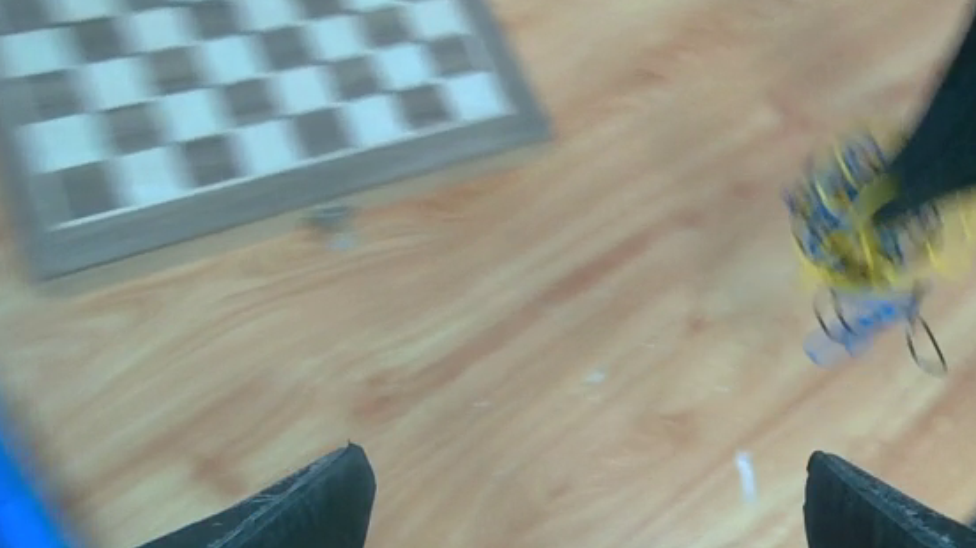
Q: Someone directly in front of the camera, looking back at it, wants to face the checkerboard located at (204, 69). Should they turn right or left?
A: Right.
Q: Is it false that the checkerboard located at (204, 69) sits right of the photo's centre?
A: Yes.
